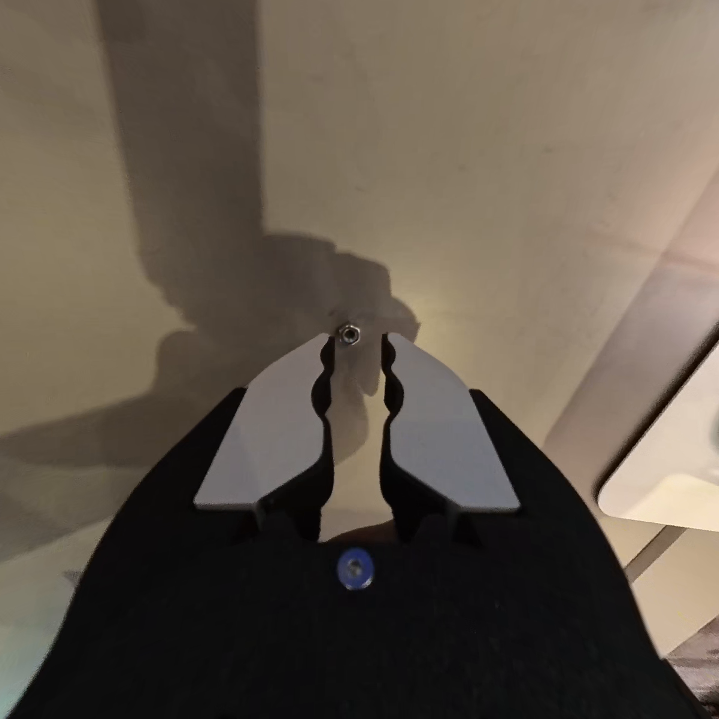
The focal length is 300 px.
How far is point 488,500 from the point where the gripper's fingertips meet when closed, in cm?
9.3

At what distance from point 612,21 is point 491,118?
0.051m

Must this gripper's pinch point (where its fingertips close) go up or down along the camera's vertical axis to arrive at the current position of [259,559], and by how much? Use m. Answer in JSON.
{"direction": "down", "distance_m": 0.043}

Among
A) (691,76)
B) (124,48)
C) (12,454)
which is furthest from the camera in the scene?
(12,454)

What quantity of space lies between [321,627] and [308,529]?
0.592 feet

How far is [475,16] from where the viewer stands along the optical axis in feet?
0.354

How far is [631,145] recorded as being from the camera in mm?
131

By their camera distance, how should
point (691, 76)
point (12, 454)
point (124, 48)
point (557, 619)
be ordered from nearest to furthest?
point (557, 619) → point (124, 48) → point (691, 76) → point (12, 454)

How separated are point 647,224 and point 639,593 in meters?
0.355

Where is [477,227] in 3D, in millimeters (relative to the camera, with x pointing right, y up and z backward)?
(54, 61, -138)

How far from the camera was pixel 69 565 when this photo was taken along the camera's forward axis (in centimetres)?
19.8

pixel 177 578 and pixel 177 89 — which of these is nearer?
pixel 177 578

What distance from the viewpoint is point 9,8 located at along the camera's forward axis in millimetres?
95

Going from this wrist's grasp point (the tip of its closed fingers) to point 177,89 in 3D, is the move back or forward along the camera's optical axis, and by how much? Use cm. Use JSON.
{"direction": "back", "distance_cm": 3.6}

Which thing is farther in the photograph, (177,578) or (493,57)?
(493,57)

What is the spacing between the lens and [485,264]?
146 millimetres

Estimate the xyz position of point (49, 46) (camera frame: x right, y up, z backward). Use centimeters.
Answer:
(-10.2, 10.3, -10.0)

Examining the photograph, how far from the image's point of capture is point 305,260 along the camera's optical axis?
0.447 ft

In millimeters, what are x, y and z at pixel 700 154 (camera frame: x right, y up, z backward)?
(152, 92, -135)

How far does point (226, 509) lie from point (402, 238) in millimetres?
123

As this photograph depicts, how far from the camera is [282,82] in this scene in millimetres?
110

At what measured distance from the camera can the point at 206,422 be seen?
0.266 ft

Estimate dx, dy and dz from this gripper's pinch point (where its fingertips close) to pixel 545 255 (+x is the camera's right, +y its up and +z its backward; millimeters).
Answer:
(91, 41, -3)

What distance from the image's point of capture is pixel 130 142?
112 millimetres

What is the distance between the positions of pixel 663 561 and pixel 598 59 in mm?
385

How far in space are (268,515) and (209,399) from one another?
0.117 m
